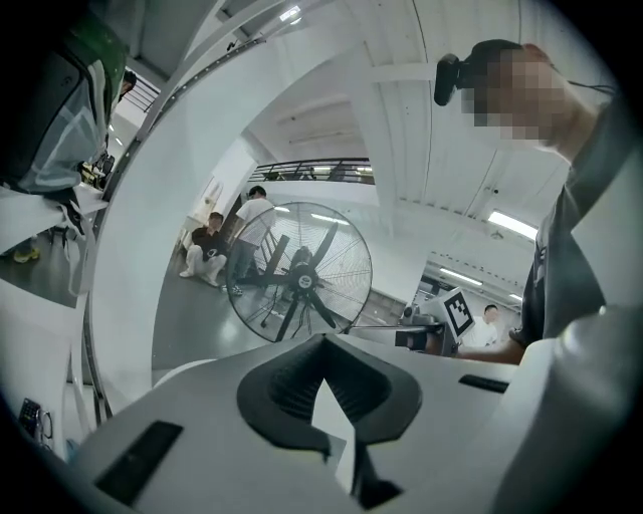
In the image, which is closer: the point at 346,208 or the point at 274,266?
the point at 274,266

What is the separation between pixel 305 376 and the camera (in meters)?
0.08

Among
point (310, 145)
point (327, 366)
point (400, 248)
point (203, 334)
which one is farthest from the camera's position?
point (310, 145)

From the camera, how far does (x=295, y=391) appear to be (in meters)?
0.07

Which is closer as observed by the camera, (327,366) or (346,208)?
(327,366)

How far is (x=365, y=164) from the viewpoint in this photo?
3.01 meters

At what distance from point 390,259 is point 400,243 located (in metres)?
0.44

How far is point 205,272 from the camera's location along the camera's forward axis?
176.2 centimetres

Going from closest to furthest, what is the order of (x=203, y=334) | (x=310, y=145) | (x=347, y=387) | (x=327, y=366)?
(x=347, y=387) < (x=327, y=366) < (x=203, y=334) < (x=310, y=145)

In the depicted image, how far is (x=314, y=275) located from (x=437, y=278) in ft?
15.49

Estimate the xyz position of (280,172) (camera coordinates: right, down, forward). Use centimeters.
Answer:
(-115.1, -252.6, 403.3)

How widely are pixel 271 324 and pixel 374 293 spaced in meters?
2.72

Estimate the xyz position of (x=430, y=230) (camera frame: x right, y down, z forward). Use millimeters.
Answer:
(2109, -533, 2514)

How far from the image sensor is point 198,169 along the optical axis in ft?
1.12

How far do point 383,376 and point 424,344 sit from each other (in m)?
0.17

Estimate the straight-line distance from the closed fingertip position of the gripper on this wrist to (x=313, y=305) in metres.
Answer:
0.72

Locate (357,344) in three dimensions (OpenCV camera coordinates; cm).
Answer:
(2.3, 5.4, 8.5)

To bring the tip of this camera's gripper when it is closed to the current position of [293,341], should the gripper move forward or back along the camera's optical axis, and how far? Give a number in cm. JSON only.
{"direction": "back", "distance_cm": 2.0}

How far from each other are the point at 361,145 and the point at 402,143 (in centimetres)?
248.7

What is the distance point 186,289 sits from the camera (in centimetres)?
145.7

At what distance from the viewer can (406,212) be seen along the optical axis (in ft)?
7.68

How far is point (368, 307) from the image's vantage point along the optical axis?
3.04 meters

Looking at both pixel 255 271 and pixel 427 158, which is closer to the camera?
pixel 255 271

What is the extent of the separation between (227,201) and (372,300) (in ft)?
10.73

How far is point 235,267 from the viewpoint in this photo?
67.0cm

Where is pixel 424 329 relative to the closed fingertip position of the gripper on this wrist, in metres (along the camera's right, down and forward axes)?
(0.128, 0.041, 0.055)

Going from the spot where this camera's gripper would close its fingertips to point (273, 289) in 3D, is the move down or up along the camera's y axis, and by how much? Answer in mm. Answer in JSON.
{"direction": "down", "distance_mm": 107}
